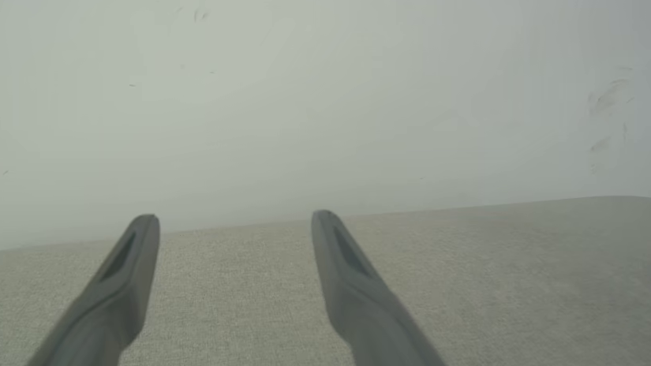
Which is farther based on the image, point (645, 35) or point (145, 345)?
point (645, 35)

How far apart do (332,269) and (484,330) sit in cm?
28.4

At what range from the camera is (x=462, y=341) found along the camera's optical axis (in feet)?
1.01

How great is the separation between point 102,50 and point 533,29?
0.69 m

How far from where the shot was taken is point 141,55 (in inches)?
20.73

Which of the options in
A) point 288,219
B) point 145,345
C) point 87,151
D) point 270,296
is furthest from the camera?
point 288,219

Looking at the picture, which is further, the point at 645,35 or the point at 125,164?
the point at 645,35

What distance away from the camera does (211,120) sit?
59.0cm

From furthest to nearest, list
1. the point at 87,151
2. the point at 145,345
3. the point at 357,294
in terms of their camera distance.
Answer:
the point at 87,151, the point at 145,345, the point at 357,294

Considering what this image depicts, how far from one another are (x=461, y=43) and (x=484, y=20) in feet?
0.17

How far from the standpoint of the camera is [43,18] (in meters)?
0.47

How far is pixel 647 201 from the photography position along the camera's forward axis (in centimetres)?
64.7

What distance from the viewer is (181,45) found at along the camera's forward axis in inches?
21.26

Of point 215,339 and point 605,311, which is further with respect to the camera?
point 605,311

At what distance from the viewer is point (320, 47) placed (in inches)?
23.82

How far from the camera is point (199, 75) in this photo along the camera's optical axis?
1.841 feet

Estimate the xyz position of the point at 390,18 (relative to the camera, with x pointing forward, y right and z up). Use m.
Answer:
(0.625, 0.098, 0.252)

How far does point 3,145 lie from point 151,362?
47.5 centimetres

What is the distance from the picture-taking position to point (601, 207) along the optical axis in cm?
60.0

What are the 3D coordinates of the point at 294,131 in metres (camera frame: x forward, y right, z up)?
(0.638, -0.050, 0.085)

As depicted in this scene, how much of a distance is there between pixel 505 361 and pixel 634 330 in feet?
0.40

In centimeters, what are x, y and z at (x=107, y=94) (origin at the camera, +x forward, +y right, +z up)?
(52.8, -31.8, 13.3)

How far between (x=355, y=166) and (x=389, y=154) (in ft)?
0.21
